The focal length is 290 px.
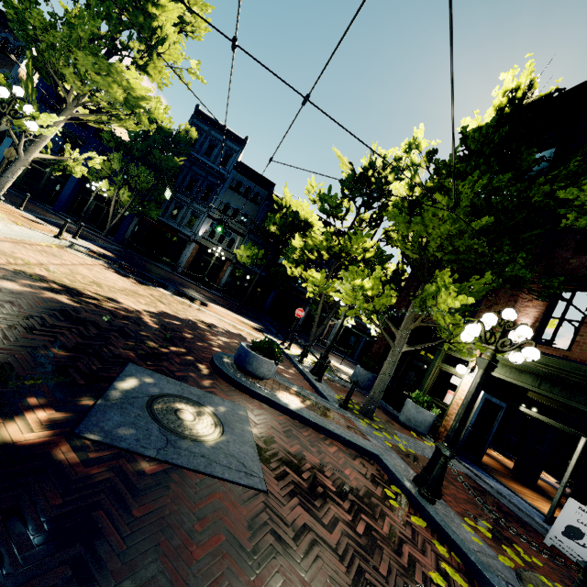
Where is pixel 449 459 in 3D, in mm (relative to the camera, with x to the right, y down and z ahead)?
(2625, 2778, 4926)

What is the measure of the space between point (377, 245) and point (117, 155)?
63.2 ft

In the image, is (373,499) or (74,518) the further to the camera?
(373,499)

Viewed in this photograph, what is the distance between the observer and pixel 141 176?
2253 cm

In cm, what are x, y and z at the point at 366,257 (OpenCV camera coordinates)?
(343, -171, 1382)

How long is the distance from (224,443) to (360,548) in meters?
1.91

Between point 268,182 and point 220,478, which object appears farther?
point 268,182

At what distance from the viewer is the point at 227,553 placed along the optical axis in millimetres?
2314

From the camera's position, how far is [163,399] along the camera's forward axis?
4059 mm

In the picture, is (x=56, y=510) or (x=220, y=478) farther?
(x=220, y=478)

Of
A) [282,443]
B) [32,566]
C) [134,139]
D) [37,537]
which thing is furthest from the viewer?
[134,139]

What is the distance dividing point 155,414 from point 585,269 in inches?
447

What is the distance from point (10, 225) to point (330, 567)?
1268 cm

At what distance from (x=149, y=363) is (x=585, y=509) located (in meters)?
8.63

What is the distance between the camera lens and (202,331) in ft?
30.5

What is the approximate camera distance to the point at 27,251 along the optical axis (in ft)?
26.5

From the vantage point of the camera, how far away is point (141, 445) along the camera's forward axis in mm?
2975

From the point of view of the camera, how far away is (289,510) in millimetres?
3170

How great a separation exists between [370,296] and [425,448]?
474cm

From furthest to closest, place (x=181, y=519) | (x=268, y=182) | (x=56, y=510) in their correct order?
(x=268, y=182)
(x=181, y=519)
(x=56, y=510)

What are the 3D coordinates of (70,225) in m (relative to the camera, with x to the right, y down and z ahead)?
(-15.55, -4.76, 20.44)

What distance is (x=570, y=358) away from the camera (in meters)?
7.74

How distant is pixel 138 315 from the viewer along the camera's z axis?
7.53 meters
